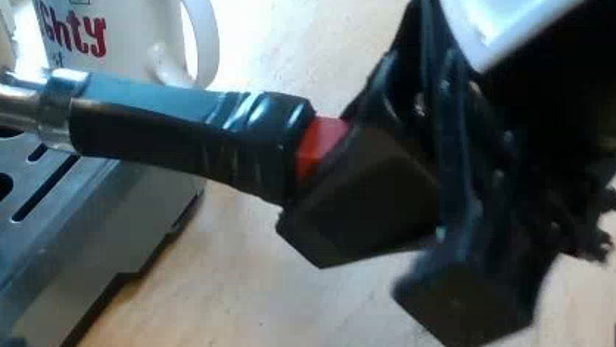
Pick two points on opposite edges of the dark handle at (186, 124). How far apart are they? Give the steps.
True size ~ 6.7 cm
Edge pixels: (76, 96), (294, 152)
Apparent size = sqrt((294 - 76)**2 + (152 - 96)**2) = 225 px
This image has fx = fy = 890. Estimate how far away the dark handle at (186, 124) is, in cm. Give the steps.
Distance = focal length * true size / apparent size = 890 * 6.7 / 225 = 26.5 cm
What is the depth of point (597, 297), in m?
0.410
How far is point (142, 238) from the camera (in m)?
0.395
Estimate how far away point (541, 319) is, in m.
0.400
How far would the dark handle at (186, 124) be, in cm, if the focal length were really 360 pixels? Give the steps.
Distance = focal length * true size / apparent size = 360 * 6.7 / 225 = 10.7 cm
